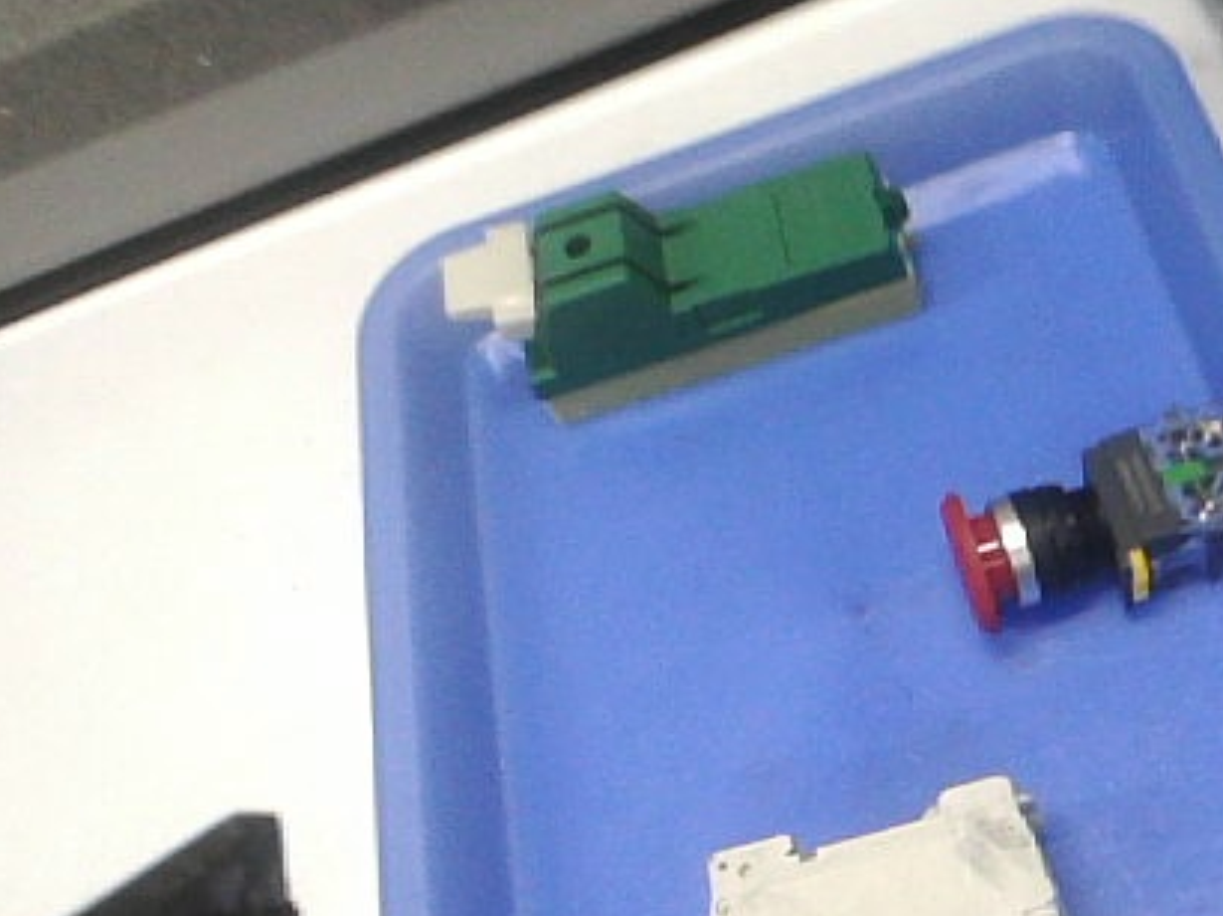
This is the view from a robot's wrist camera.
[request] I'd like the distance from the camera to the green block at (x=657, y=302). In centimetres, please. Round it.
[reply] About 41 centimetres
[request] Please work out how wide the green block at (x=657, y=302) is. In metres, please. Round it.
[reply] About 0.05 metres
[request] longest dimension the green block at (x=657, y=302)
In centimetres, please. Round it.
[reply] About 11 centimetres
